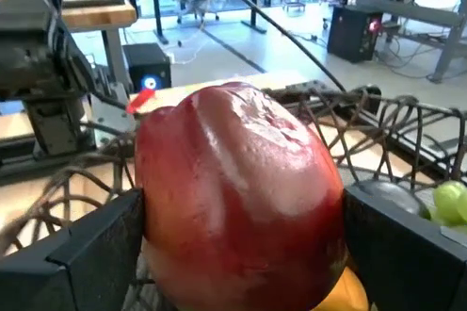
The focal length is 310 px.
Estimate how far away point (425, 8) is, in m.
2.565
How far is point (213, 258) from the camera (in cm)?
8.5
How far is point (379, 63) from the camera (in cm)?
291.9
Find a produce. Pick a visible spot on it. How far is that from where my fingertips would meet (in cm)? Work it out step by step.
Where the fingertips would meet: pixel (250, 204), depth ≈ 10.9 cm
Produce: pixel (238, 177), depth ≈ 8.6 cm
Ahead = object depth - fingertip depth = 8.6 - 10.9 = -2.3 cm
Right of the fingertips ≈ -0.6 cm
Down from the fingertips ≈ -1.1 cm
Total distance = √(ahead² + right² + down²) = √((-2.3)² + (-0.6)² + (-1.1)²) = 2.6 cm
